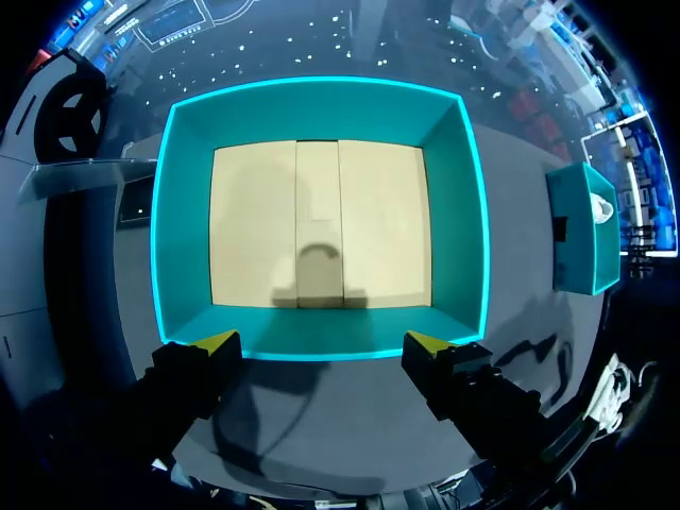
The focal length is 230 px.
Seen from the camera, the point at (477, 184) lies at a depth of two hundred three millimetres.
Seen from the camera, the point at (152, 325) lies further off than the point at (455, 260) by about sixty-one millimetres.
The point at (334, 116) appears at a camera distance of two hundred sixty-five millimetres.
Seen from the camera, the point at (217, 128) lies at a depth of two hundred sixty-two millimetres.
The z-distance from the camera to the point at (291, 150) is three hundred twenty-six millimetres.
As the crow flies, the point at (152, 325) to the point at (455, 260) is five hundred forty-three millimetres.
